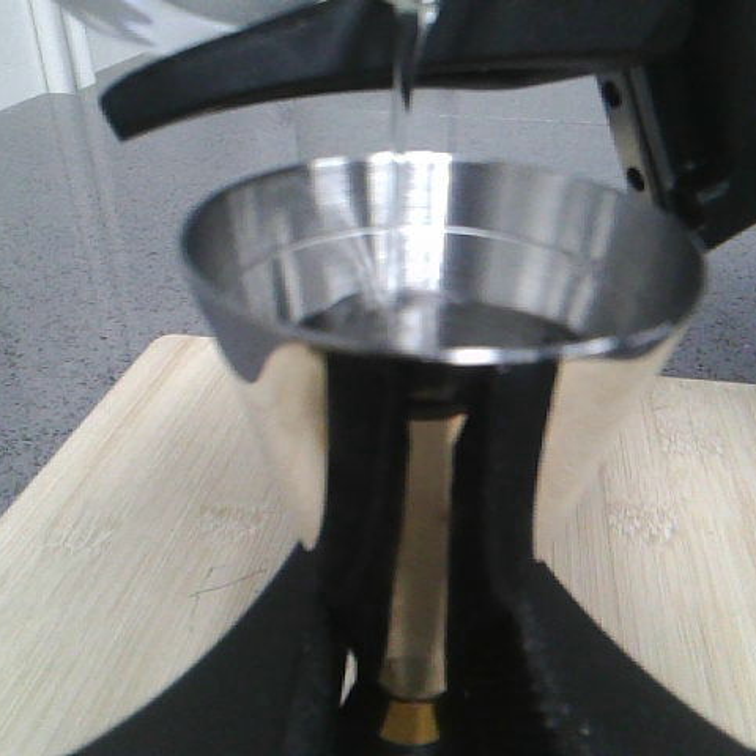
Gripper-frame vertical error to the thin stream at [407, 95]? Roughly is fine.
Up by 7 centimeters.
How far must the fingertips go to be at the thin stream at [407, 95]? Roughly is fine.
About 7 centimeters.
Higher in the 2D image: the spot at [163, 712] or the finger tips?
The finger tips.
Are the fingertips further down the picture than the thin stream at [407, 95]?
Yes.
